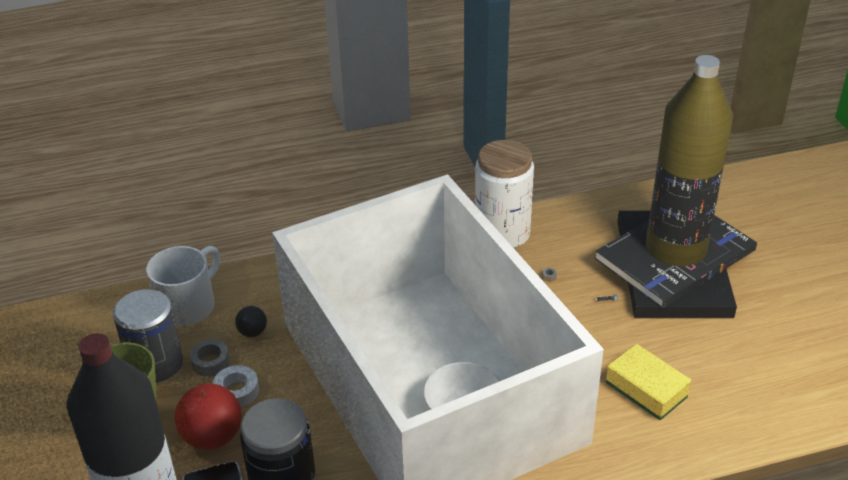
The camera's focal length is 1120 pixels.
Input: Range to the bottle at pixel (689,168)? Round it.
Output: Depth: 5 ft.
Input: How far apart are the point at (455,240) and the point at (450,172) in real space, point to point? Round it.
Output: It's about 5 ft.
Input: Could you work out the distance between the mug at pixel (181,269) and the point at (121,149)? Round it.
Output: Roughly 6 ft.
